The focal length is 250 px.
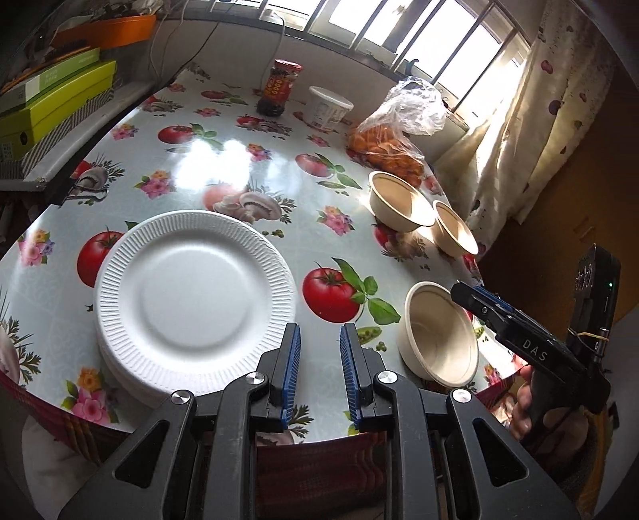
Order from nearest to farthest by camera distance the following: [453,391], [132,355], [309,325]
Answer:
[453,391], [132,355], [309,325]

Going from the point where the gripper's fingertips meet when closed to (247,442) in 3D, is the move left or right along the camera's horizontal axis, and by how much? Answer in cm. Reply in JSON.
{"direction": "left", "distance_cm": 1.8}

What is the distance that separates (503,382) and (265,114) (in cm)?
71.7

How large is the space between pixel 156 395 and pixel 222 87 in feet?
2.34

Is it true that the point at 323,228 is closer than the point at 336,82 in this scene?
Yes

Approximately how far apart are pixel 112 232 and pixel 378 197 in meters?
0.35

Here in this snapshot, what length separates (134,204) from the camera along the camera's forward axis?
21.9cm

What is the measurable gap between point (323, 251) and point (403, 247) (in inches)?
6.19

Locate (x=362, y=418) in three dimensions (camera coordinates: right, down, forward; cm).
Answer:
(1.4, 4.6, 6.5)

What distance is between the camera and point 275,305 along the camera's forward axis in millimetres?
207

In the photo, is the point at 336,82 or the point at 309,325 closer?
the point at 309,325

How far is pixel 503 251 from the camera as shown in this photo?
34.36 inches

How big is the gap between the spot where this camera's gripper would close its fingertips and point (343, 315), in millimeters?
131

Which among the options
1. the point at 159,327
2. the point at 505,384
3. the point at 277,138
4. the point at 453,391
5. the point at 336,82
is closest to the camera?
the point at 453,391

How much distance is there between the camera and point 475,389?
0.26 m

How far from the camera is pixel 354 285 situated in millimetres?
289

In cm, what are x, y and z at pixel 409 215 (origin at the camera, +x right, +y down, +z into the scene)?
(16.8, -9.7, 42.5)

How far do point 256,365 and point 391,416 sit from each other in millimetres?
122

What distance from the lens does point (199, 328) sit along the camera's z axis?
172 mm

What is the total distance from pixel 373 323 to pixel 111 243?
30.0 centimetres

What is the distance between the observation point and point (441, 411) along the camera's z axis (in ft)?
0.21

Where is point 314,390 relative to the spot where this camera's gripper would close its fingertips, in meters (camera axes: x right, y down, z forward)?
(-0.003, 0.072, 0.067)

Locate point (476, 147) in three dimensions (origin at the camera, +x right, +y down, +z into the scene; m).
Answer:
(0.557, -0.425, 0.654)

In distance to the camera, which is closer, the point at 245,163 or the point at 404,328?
the point at 404,328

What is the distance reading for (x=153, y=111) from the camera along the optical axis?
1.075 feet

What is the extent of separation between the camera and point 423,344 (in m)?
0.28

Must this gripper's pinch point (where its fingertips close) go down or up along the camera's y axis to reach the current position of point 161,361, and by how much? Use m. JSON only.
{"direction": "down", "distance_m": 0.032}
